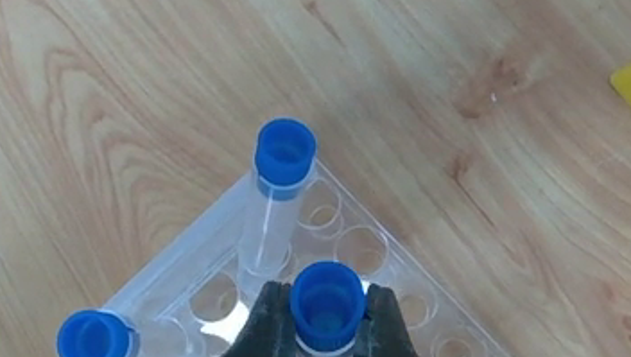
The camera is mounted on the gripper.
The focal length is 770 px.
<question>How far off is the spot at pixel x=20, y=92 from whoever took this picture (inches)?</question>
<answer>10.8</answer>
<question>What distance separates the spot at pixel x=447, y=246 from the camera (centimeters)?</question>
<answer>24.0</answer>
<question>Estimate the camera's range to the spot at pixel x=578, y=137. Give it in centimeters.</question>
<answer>24.4</answer>
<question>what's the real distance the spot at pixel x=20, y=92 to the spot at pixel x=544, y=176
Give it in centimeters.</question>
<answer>18.0</answer>
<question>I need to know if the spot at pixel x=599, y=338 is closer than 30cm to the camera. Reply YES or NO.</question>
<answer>YES</answer>
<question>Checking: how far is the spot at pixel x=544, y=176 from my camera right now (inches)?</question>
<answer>9.5</answer>
